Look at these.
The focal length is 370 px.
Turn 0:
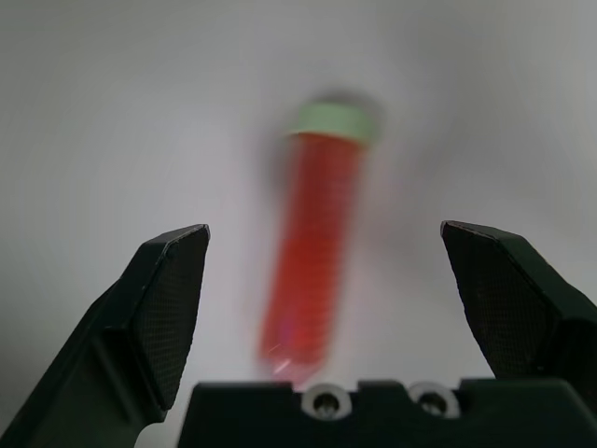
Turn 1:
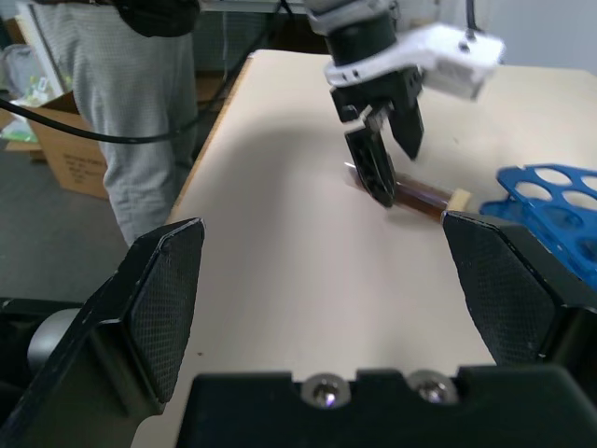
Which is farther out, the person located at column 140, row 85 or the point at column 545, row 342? the person located at column 140, row 85
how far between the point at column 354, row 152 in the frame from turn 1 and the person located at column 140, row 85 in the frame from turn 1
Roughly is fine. 56 centimeters
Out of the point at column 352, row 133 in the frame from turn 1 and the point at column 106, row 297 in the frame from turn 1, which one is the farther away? the point at column 352, row 133 in the frame from turn 1
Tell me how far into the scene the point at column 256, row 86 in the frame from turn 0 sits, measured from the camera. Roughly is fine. 16 centimeters
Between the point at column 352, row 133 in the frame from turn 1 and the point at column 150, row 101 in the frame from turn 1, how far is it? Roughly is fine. 57 centimeters
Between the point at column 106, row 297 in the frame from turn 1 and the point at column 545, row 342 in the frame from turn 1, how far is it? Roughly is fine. 8 centimeters
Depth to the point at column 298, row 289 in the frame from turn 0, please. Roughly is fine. 14 centimeters
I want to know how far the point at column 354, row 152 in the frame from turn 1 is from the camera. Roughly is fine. 28 centimeters
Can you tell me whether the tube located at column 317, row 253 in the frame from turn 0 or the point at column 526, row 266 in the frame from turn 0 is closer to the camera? the point at column 526, row 266 in the frame from turn 0
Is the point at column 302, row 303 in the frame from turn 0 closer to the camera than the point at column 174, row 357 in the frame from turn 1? no
